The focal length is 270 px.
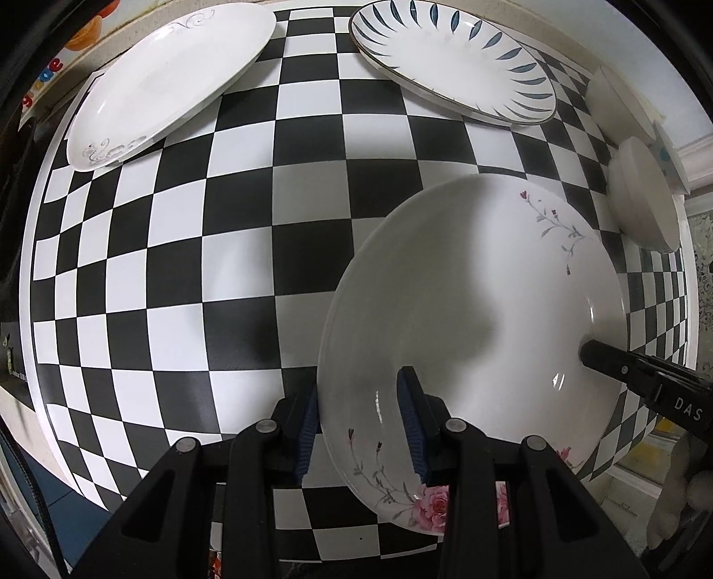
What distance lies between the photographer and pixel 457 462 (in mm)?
61

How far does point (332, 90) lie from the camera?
146mm

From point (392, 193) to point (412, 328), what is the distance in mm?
76

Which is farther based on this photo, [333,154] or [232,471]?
[333,154]

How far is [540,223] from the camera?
129mm

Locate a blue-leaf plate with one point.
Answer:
(450,58)

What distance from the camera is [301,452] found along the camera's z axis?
73mm

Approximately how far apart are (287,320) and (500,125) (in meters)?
0.205

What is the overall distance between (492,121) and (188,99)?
0.227 m

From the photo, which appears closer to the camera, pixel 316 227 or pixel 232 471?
pixel 232 471

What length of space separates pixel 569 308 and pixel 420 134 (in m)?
0.149

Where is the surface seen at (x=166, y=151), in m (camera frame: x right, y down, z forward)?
(-0.134, -0.106, 0.134)

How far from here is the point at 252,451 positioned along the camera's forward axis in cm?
6.4

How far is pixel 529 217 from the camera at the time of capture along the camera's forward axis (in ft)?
0.420

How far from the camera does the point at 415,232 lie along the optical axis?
0.118m

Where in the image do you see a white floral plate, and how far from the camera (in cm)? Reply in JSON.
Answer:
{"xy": [468, 303], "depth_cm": 13.8}

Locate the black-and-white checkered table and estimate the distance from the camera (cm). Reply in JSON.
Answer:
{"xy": [178, 267], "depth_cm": 13.4}

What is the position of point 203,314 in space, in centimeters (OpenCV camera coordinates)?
(-8.6, 0.6, 13.4)

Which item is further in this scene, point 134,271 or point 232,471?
point 134,271

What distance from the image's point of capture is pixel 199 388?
0.132m
